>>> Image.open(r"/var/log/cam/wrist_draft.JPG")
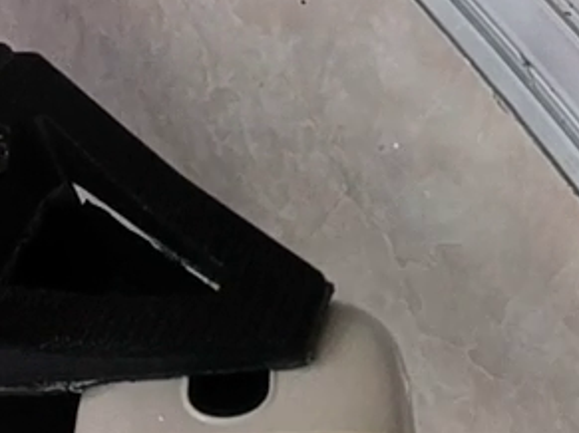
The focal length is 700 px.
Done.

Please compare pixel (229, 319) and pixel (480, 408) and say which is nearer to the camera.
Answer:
Pixel (229, 319), I think.
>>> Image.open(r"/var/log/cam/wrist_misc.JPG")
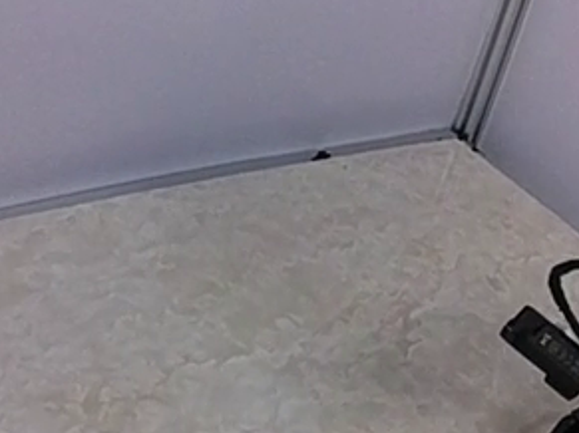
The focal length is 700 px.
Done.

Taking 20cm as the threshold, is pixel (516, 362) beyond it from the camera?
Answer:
Yes.
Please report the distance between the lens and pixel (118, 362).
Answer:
I'd estimate 47.8cm.
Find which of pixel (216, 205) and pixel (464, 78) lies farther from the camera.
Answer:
Pixel (464, 78) sits farther back.
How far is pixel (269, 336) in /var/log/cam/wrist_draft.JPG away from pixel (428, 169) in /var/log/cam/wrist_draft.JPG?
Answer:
Straight line: 20.8cm.
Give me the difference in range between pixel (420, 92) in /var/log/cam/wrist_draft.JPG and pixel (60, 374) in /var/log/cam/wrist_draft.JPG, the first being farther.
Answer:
I'd say 19.2cm.
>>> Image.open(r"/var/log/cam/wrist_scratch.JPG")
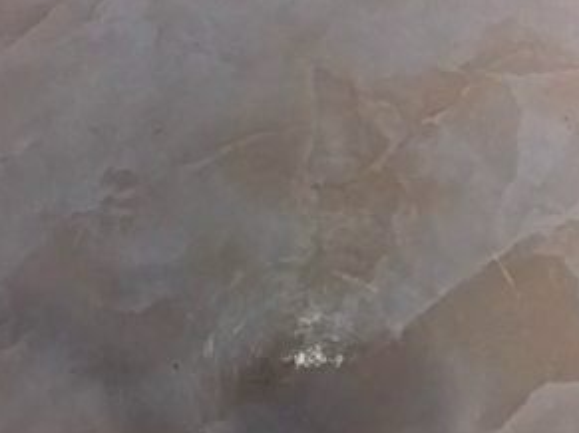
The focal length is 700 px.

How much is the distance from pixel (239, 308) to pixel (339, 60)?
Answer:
Approximately 5.2cm.
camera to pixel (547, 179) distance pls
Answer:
It's about 12.6cm away.
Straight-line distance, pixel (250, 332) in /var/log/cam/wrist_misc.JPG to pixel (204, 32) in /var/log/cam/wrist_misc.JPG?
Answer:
I get 28.9cm.
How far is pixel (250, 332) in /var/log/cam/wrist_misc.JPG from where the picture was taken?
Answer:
Estimated at 53.0cm.
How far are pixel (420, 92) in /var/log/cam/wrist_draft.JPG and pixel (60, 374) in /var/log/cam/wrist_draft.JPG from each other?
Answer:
roughly 22.7cm
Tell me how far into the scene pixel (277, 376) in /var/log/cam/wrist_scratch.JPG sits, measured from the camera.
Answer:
The camera is 11.9cm from pixel (277, 376) in /var/log/cam/wrist_scratch.JPG.
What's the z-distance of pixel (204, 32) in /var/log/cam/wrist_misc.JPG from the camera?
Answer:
64.4cm or so.
